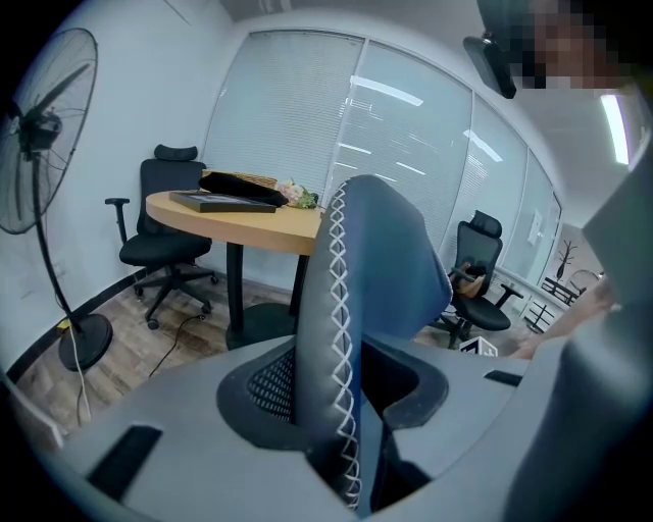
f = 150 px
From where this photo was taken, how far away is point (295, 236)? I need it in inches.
~6.7 in.
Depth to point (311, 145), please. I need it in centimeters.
~91.0 cm.
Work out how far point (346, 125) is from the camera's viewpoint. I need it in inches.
~33.9 in.
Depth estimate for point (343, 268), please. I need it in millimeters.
~89 mm.
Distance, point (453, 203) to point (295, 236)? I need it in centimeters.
~146.3 cm.
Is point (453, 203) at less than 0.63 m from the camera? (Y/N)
N.
